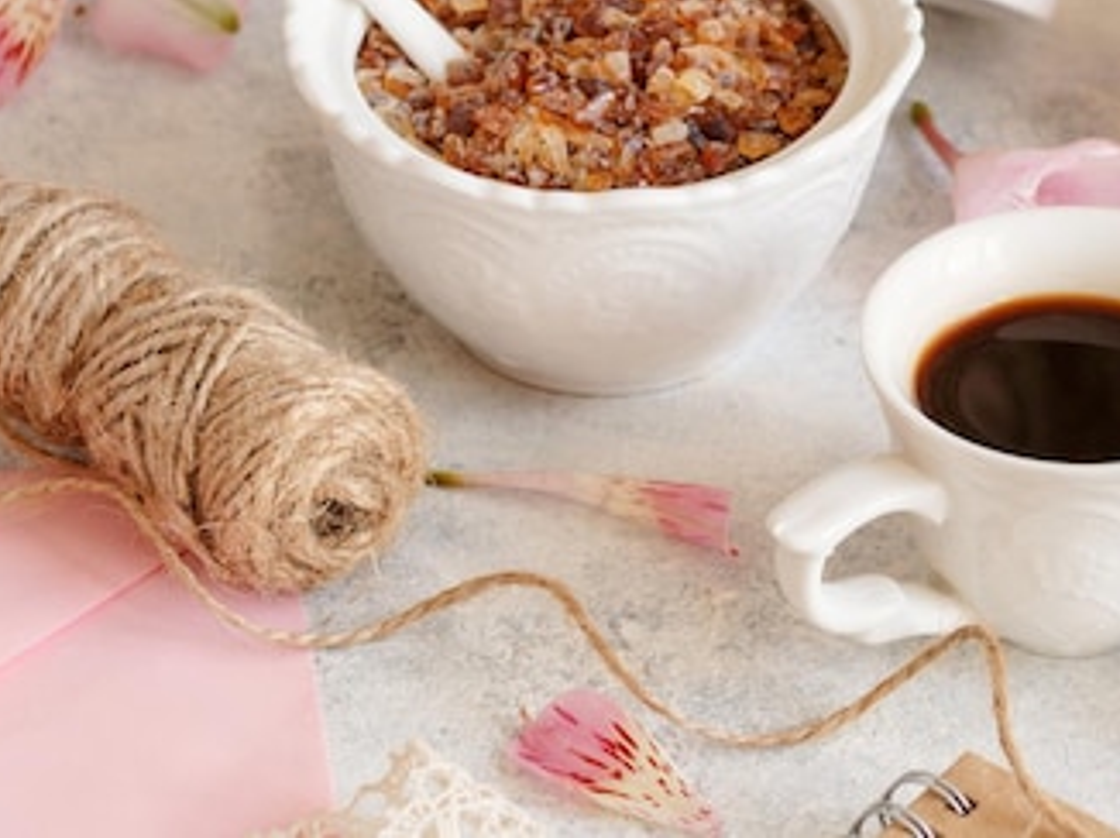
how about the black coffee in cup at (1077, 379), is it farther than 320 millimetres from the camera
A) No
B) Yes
B) Yes
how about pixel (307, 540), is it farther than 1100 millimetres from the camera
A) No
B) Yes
A) No
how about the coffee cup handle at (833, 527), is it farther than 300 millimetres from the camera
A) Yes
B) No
A) Yes
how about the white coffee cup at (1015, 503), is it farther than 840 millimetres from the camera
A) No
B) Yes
A) No
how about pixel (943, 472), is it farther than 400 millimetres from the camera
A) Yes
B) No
A) Yes
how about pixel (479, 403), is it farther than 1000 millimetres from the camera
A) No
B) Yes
A) No
